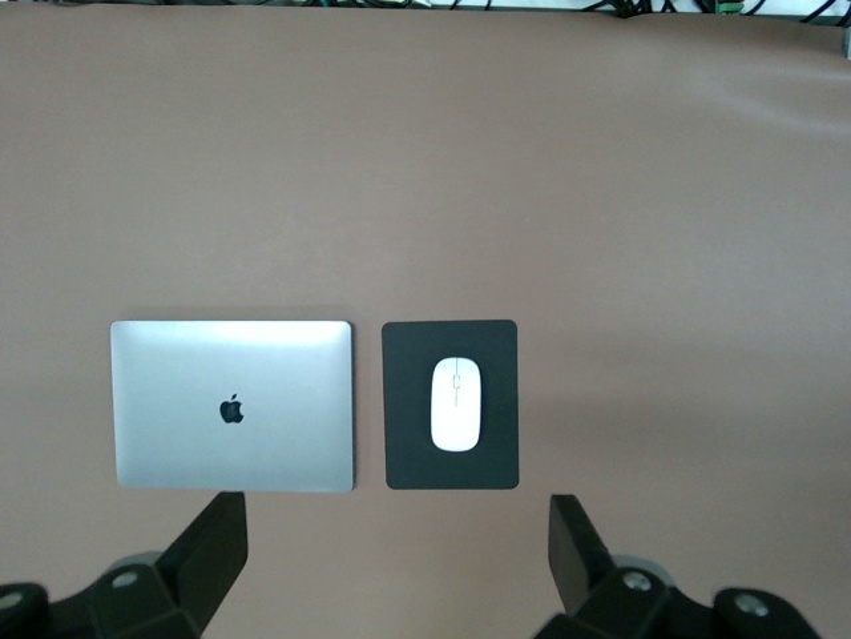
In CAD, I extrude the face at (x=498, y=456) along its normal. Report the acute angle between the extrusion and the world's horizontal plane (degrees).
89°

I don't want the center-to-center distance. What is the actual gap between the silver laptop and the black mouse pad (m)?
0.038m

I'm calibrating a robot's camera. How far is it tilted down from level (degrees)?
86°

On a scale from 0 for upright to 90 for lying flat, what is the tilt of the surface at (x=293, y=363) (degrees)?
89°

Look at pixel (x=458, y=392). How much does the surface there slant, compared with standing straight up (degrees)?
88°

